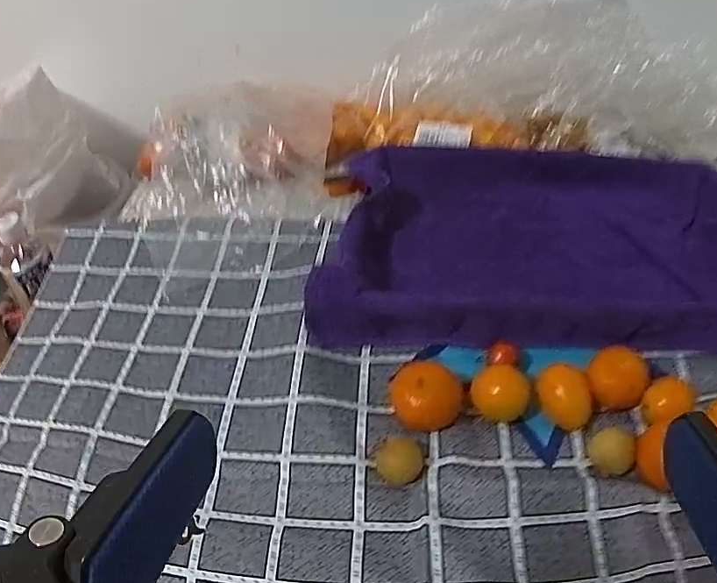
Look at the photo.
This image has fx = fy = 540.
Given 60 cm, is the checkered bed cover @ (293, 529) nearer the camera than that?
Yes
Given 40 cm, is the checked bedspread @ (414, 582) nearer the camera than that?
Yes
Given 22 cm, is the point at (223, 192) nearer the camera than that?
No
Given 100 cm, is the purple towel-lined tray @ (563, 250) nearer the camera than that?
Yes
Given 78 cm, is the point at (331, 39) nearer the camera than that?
Yes
